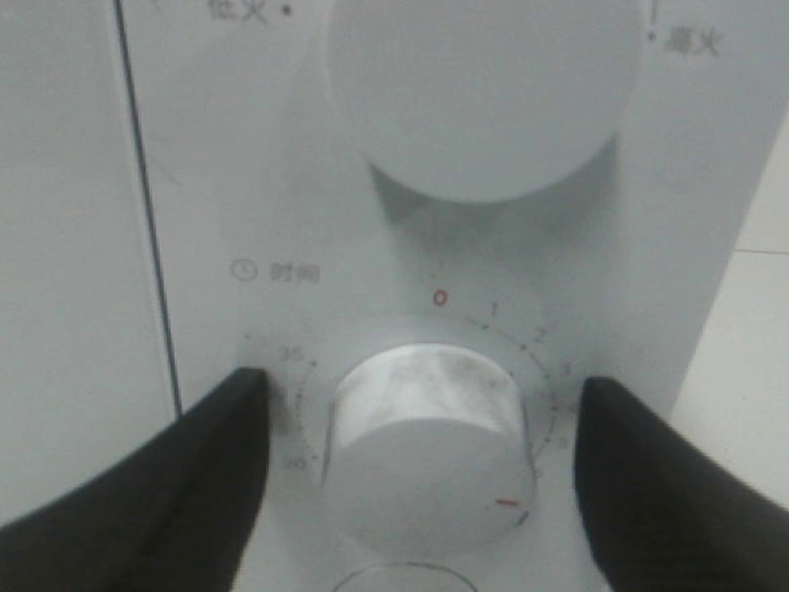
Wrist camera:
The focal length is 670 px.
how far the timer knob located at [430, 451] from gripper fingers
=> 1.2 cm
